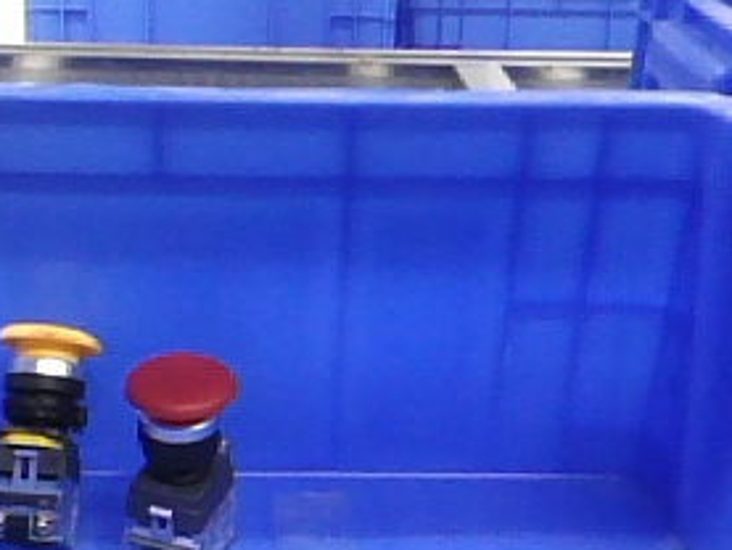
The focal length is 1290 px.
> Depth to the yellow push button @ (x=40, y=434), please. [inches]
Approximately 18 in.
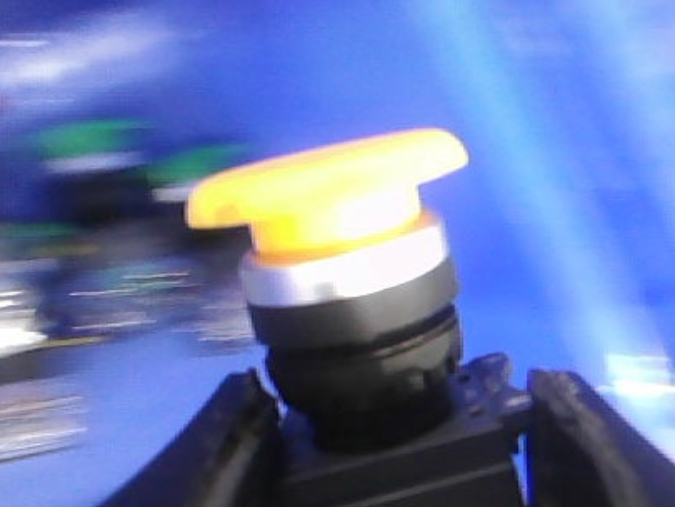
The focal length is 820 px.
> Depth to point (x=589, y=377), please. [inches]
Approximately 9 in.
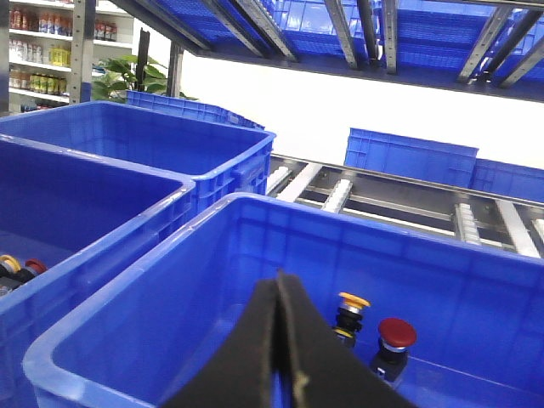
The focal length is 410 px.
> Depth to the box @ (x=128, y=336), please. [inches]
Approximately 13 in.
